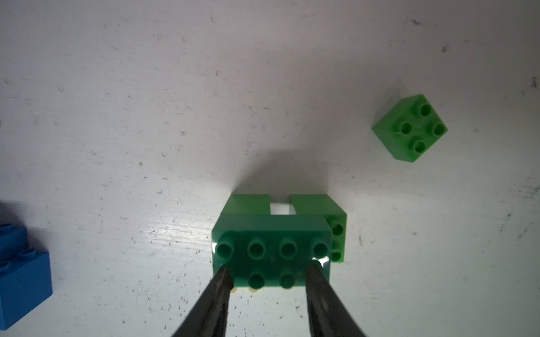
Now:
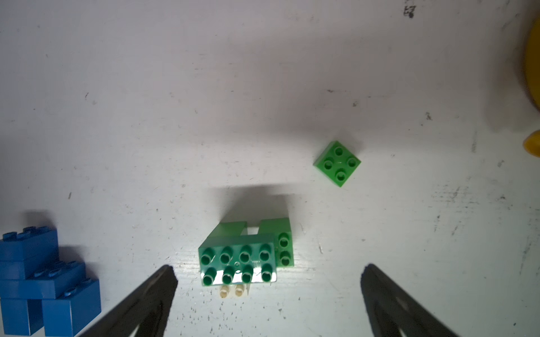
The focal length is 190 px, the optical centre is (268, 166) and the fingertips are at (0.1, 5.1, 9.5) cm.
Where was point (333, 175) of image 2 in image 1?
[407, 144]
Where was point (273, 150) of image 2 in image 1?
[320, 99]
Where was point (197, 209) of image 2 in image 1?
[200, 170]
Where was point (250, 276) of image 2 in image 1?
[293, 278]
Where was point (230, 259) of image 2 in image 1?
[265, 251]
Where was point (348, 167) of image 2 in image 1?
[432, 135]
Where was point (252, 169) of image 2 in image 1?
[287, 122]
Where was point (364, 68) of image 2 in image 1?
out of view
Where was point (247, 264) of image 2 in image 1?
[291, 260]
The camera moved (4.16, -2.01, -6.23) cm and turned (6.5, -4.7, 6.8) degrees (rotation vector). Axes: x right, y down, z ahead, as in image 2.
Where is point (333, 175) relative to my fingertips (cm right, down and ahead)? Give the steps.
Match in image 1: (407, 144)
Lens distortion: small
Corrected for the turn = (407, 144) rotated by (-6.5, 4.7, -6.8) degrees = (428, 147)
Parallax in x = 428 - 333 = 95 px
Pixels from centre = 428 - 268 = 160 px
Depth = (focal length × move right - pixels from centre × move ahead) / parallax = (190 × 4.16 - 160 × (-6.23)) / 95 = (790.4 - (-996.8)) / 95 = 1787.2 / 95 = 18.8 cm
Right of the camera = (x - centre x) × depth / focal length = (333 - 268) × 18.8 / 190 = 6.4 cm
Down from the camera = (y - centre y) × depth / focal length = (175 - 166) × 18.8 / 190 = 0.9 cm
From the fingertips = (right, down, depth) - fingertips = (6.4, 0.9, 18.8) - (0.1, 5.1, 9.5) = (6.3, -4.2, 9.3) cm
Between the fingers? no
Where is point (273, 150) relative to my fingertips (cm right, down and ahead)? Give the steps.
Match in image 1: (320, 99)
Lens distortion: small
Corrected for the turn = (320, 99) rotated by (-6.5, 4.7, -6.8) degrees = (328, 115)
Parallax in x = 328 - 273 = 55 px
Pixels from centre = 328 - 268 = 60 px
Depth = (focal length × move right - pixels from centre × move ahead) / parallax = (190 × 4.16 - 60 × (-6.23)) / 55 = (790.4 - (-373.8)) / 55 = 1164.2 / 55 = 21.2 cm
Right of the camera ≈ 0.6 cm
Down from the camera ≈ -1.6 cm
From the fingertips = (right, down, depth) - fingertips = (0.6, -1.6, 21.2) - (0.1, 5.1, 9.5) = (0.5, -6.7, 11.7) cm
Between the fingers? no
